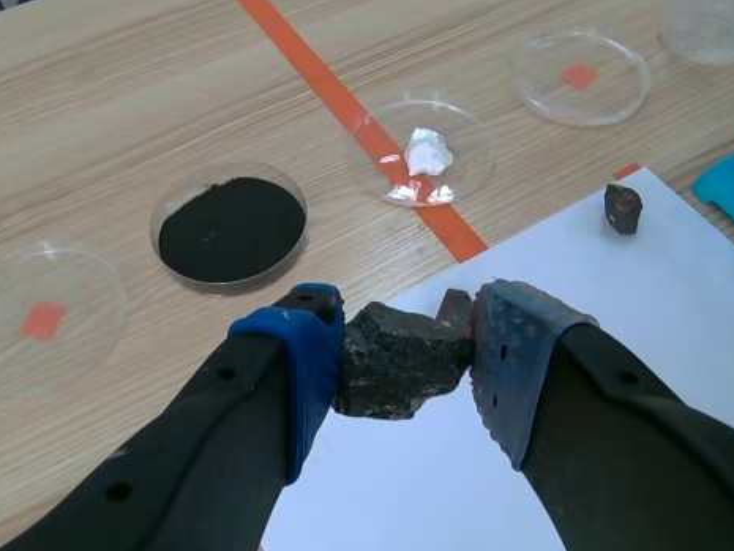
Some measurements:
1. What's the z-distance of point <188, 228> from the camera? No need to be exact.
About 36 cm from the camera.
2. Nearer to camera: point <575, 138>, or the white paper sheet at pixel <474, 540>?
The white paper sheet at pixel <474, 540> is closer.
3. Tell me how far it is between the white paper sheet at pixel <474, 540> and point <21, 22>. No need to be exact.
approx 49 cm
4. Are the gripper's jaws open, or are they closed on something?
Closed around a dark rock.
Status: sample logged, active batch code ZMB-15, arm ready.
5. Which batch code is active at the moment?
The active batch code is ZMB-15.
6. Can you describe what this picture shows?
A gripper holds a dark, rough rock over a wooden table with a sheet of white paper and several clear round dishes, one of them filled with black powder.
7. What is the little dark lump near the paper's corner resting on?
It is resting on the white sheet of paper.
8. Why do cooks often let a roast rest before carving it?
Resting helps the meat hold on to more of its juices when it is cut.
